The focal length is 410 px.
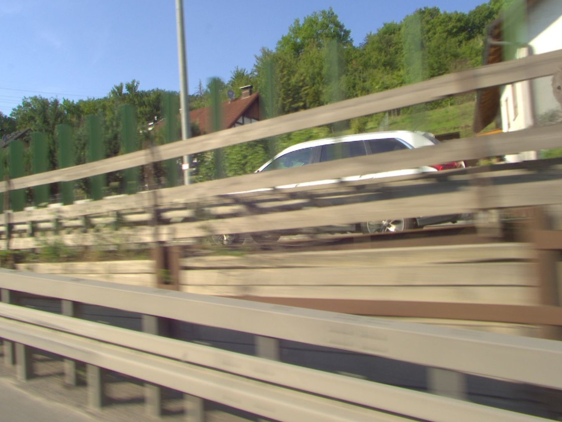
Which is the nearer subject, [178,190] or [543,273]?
[543,273]

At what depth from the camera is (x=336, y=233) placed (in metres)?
3.54

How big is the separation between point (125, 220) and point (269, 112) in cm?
238

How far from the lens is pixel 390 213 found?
10.3 feet

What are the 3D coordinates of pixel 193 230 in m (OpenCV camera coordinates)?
(-0.87, 0.19, 3.95)

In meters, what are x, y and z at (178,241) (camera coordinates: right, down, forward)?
(-1.09, 0.31, 4.22)

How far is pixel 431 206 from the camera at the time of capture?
9.88 feet

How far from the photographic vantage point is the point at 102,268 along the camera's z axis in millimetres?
4247

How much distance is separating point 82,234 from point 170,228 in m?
1.08

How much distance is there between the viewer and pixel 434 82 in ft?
10.0

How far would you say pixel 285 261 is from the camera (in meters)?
3.29

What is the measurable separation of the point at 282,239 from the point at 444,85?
1.66 m

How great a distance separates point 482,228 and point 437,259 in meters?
0.42

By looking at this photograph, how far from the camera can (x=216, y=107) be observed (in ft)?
13.7

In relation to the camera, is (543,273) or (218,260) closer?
(543,273)

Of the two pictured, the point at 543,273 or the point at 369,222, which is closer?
the point at 543,273

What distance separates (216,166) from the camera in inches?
164

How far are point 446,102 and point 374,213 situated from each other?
0.97 m

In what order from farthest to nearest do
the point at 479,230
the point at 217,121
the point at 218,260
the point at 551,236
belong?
the point at 217,121
the point at 218,260
the point at 479,230
the point at 551,236

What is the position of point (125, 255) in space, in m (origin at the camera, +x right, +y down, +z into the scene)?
(-1.69, 0.47, 4.27)

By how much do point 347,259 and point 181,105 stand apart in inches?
109

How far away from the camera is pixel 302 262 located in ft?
10.6

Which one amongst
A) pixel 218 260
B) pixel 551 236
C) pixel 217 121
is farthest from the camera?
pixel 217 121
